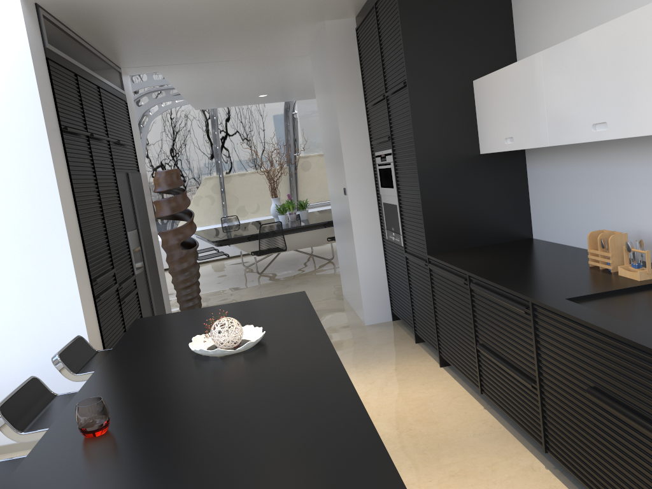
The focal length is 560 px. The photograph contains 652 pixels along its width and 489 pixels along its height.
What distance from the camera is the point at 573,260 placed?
10.7 ft

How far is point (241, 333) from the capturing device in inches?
97.3

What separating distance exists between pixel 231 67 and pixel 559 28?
4.18m

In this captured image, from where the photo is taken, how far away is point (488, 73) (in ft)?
13.1

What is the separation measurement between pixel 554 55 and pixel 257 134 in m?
9.30

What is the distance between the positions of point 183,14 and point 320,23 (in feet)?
4.56

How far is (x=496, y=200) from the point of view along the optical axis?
411 cm

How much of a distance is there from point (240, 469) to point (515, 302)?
1.78m

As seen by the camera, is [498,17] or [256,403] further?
[498,17]

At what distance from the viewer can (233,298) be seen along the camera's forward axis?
25.4 ft

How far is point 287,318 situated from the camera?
2.85 m

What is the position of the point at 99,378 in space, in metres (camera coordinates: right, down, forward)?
(-0.93, 0.55, 2.31)

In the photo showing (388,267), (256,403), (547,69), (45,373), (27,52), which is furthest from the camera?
(388,267)

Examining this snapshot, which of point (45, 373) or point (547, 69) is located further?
point (45, 373)

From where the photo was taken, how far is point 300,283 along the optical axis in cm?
811

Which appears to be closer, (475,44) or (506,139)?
(506,139)

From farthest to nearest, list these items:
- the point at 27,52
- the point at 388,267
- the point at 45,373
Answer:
the point at 388,267 > the point at 45,373 > the point at 27,52

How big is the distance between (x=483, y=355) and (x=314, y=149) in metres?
9.54

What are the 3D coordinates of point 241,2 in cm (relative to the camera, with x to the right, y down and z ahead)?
(-64, -184, 430)

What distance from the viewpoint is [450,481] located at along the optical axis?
2.74m

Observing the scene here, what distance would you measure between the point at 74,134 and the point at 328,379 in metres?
3.11

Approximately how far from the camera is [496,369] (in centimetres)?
316

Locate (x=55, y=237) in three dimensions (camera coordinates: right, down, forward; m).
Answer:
(-1.75, -0.05, 3.65)
